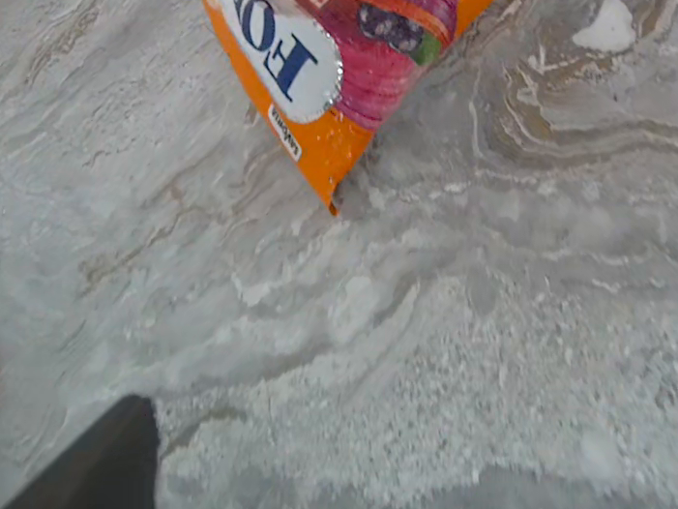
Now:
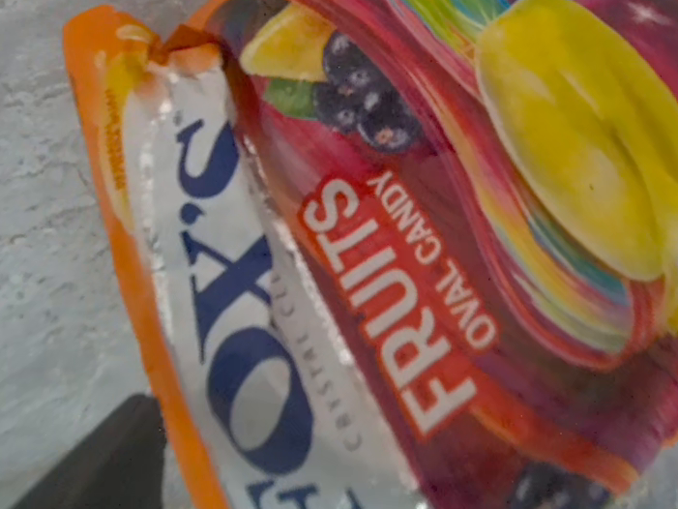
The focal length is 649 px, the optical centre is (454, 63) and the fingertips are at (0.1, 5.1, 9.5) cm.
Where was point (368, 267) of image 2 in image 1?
out of view
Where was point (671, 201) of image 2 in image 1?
out of view
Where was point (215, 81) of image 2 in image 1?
out of view
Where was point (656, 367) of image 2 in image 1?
out of view
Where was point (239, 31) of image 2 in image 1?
out of view
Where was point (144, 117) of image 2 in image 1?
out of view
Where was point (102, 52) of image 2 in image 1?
out of view
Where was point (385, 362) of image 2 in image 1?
out of view
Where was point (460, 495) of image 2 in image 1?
[340, 26]
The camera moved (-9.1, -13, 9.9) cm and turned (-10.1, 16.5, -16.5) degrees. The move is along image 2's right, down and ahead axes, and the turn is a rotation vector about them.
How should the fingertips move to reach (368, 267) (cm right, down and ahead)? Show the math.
Same point in image 1: out of view, so can't triangulate
Depth ≈ 11.1 cm
Right of the camera ≈ -1.5 cm
Down from the camera ≈ 3.3 cm
Offset = (right, down, depth) - fingertips = (-1.5, 3.3, 11.1) - (0.1, 5.1, 9.5) = (-1.6, -1.8, 1.6) cm
Is that point where the fingertips would close? no
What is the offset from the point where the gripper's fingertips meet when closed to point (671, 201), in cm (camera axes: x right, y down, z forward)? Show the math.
Same point in image 1: out of view, so can't triangulate
Depth ≈ 11.5 cm
Right of the camera ≈ 3.9 cm
Down from the camera ≈ 2.3 cm
Offset = (right, down, depth) - fingertips = (3.9, 2.3, 11.5) - (0.1, 5.1, 9.5) = (3.8, -2.8, 2.0) cm
Is that point where the fingertips would close? no
